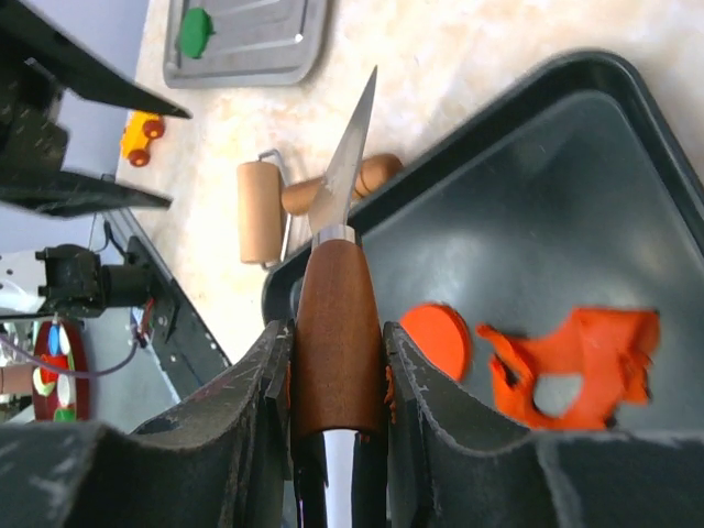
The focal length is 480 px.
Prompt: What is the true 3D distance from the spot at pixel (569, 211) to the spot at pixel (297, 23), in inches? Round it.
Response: Around 13 inches.

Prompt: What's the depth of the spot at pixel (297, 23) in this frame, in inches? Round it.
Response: Around 18 inches.

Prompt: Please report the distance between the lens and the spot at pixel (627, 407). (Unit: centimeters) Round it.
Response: Around 24 centimeters.

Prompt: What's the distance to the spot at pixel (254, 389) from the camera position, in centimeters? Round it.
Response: Around 9 centimeters.

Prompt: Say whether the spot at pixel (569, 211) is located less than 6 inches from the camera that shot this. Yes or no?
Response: No.

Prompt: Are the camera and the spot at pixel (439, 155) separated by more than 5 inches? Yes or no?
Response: Yes.

